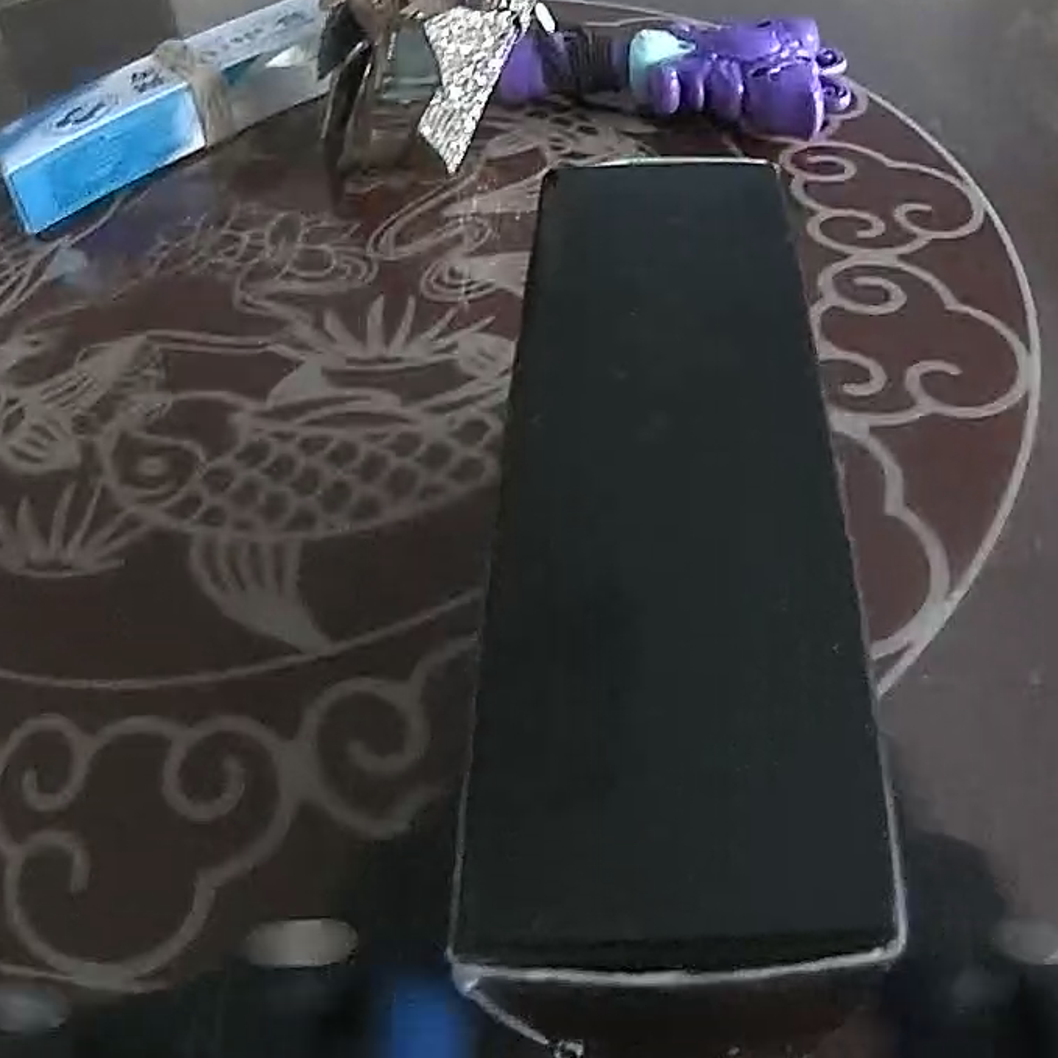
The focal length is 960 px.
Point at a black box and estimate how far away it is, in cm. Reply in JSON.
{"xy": [675, 832], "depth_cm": 6.8}
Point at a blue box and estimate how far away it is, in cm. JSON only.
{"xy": [130, 122], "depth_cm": 22.6}
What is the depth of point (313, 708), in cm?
13.7
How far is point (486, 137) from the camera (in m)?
0.245
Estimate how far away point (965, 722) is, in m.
0.135
